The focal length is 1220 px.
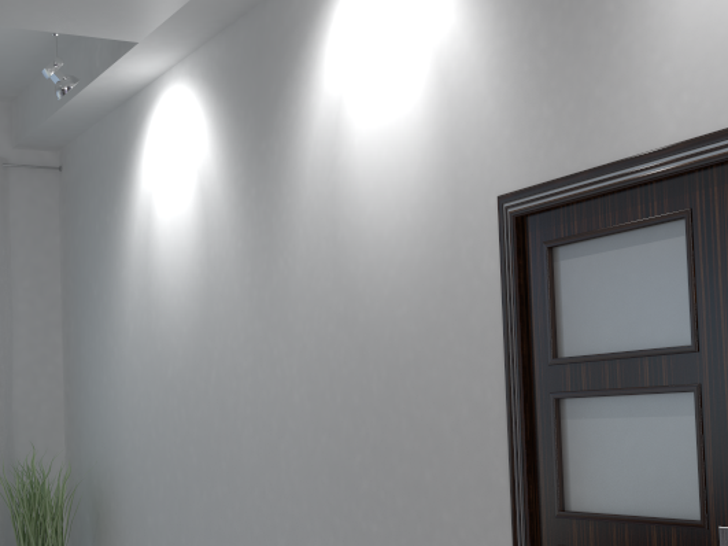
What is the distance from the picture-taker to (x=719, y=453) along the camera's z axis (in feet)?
10.2

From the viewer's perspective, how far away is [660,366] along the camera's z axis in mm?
3290

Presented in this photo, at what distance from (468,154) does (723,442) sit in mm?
1346

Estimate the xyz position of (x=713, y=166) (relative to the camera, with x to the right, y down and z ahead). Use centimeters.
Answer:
(87, -26, 317)

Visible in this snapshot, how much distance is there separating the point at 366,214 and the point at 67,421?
378 cm

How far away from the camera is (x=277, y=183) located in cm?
517

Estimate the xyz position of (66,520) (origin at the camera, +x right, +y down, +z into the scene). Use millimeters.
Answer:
(-1906, 1585, 7593)

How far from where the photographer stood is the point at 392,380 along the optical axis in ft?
14.3

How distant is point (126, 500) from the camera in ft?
21.8

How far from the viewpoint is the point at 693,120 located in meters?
3.21

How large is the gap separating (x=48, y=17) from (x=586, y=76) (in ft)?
9.09

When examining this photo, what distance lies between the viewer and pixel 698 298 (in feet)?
10.5

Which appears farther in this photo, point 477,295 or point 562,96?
point 477,295

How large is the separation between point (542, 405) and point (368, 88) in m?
1.48

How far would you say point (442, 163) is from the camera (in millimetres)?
4144

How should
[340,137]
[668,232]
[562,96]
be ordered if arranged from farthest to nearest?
[340,137]
[562,96]
[668,232]

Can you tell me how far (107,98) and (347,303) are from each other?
8.80 ft

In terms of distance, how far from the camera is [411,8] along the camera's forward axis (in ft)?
14.2

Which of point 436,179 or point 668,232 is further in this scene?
point 436,179

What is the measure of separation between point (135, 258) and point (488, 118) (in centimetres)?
317

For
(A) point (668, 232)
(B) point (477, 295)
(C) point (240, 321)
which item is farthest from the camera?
(C) point (240, 321)

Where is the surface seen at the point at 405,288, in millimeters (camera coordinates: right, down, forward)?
(142, 57, 4309)

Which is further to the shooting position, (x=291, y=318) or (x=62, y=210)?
(x=62, y=210)
